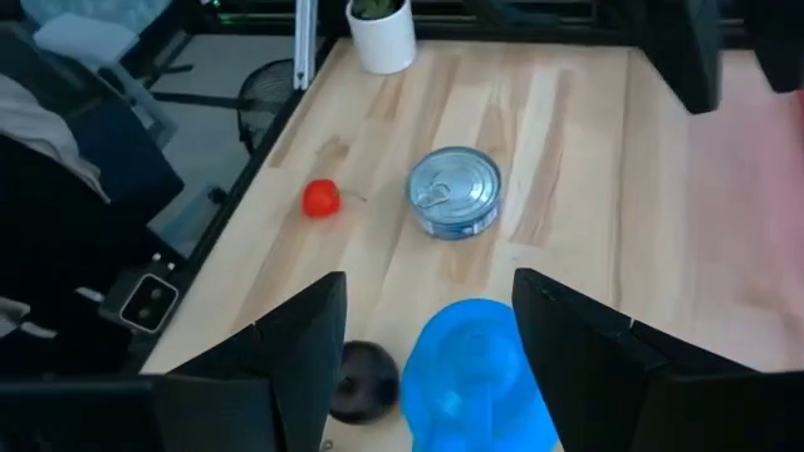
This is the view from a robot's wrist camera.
How wide do my fingers need to spread to hold the small can? Round it.
Approximately 8 cm

What distance separates the small can from the camera? Round it.
Approximately 37 cm

